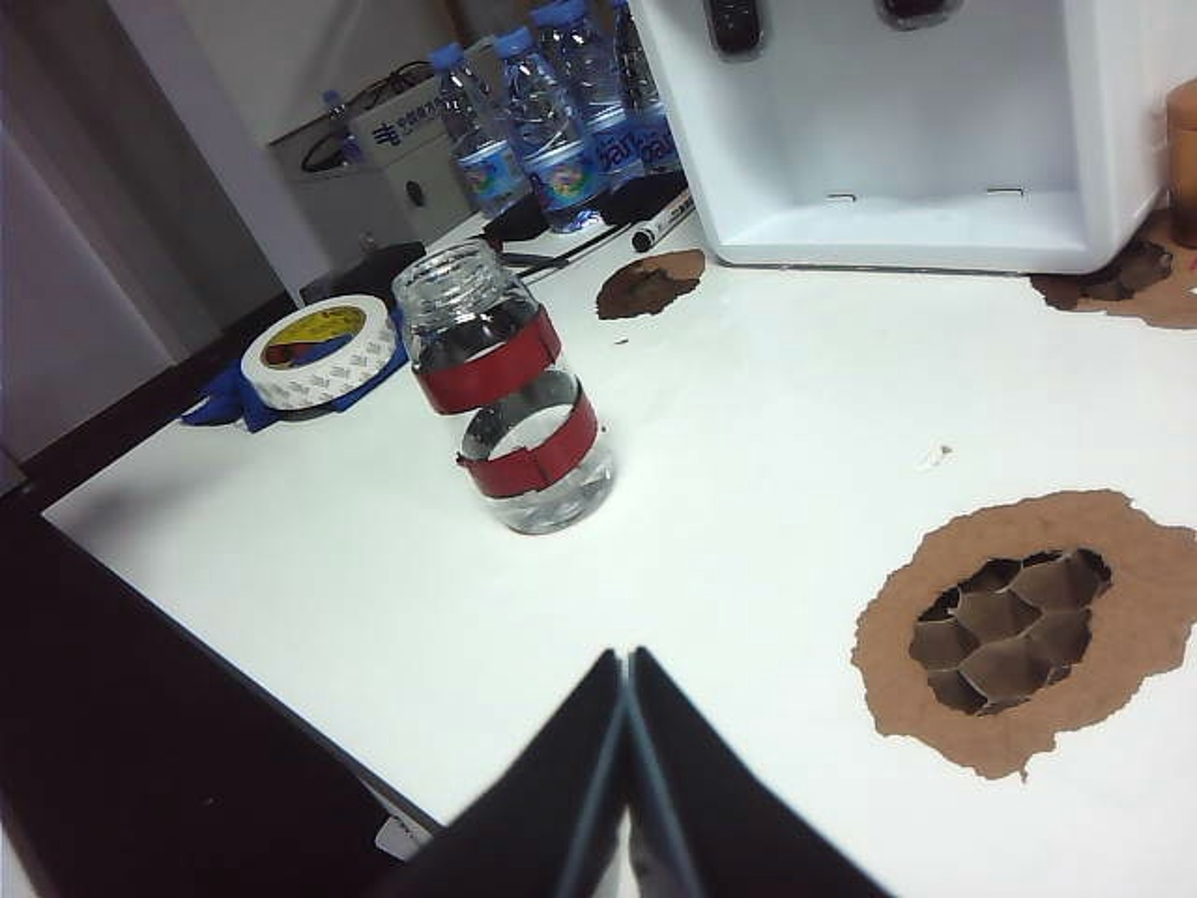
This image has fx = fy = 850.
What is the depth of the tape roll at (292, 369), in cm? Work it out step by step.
Physical span ≈ 11.1 cm
Opposite edges: (253, 386), (389, 318)
Span in the image = √((389 - 253)² + (386 - 318)²) = 152 px
Distance from the camera = focal length × physical span / span in the image = 850 × 11.1 / 152 = 62.1 cm
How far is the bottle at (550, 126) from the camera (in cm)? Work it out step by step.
Physical span ≈ 5.9 cm
Opposite edges: (513, 144), (574, 116)
Span in the image = √((574 - 513)² + (144 - 116)²) = 67 px
Distance from the camera = focal length × physical span / span in the image = 850 × 5.9 / 67 = 74.9 cm
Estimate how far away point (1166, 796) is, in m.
0.209
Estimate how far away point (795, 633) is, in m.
0.296
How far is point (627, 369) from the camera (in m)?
0.502
